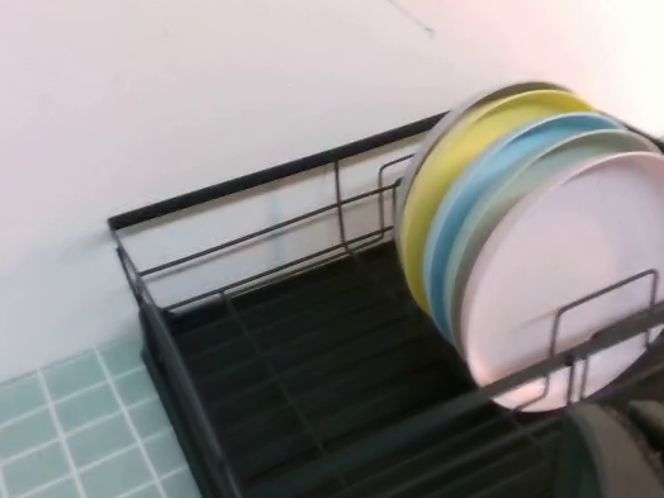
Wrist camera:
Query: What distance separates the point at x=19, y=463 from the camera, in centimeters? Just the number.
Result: 56.7
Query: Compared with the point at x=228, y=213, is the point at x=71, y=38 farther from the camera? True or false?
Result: False.
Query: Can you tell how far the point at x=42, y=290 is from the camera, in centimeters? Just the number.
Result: 58.2
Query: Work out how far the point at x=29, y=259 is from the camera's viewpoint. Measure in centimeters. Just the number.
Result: 56.5
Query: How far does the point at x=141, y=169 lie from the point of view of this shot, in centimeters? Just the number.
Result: 57.2
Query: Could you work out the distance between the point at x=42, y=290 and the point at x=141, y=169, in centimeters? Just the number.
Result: 12.0
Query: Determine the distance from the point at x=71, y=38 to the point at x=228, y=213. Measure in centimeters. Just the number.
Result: 18.6
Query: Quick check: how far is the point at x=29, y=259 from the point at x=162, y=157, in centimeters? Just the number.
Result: 12.2
